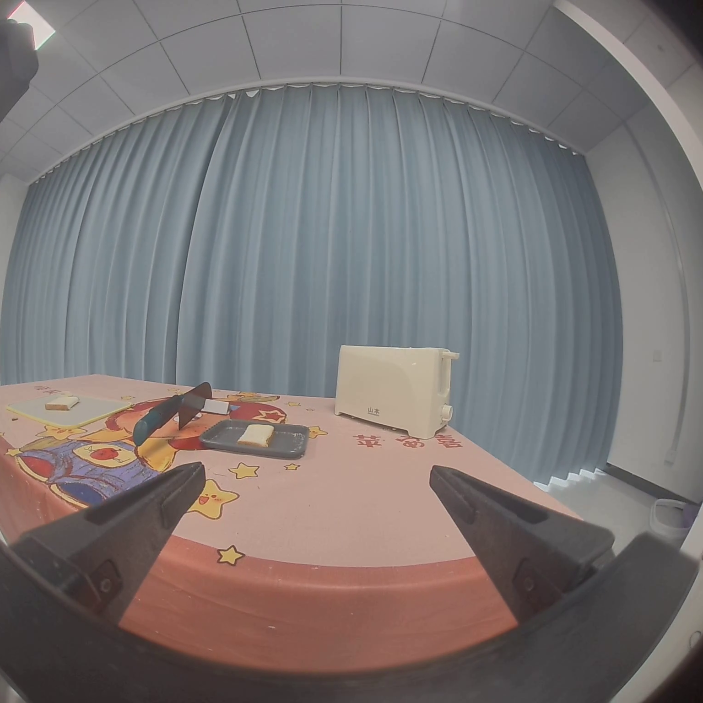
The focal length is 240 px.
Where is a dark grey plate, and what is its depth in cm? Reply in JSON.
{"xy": [290, 438], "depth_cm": 37.1}
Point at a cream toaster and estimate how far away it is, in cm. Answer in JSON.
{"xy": [394, 386], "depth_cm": 42.0}
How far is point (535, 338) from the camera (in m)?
1.11
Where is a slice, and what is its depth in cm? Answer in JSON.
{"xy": [256, 435], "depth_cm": 34.1}
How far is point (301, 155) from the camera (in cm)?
116.5
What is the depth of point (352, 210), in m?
1.17
